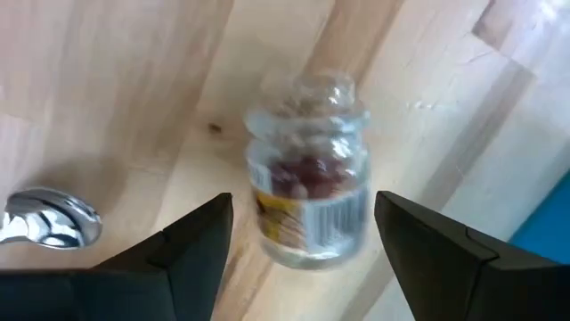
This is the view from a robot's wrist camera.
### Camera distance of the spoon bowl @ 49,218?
10.7 cm

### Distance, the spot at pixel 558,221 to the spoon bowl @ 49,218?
23.7 cm

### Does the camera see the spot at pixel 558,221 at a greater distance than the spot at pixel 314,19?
yes

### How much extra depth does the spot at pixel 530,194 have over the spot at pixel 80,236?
4.7 cm

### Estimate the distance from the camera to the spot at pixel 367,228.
14.8 cm

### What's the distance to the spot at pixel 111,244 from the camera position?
12.5 cm

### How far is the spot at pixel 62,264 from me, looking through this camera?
12.4 cm

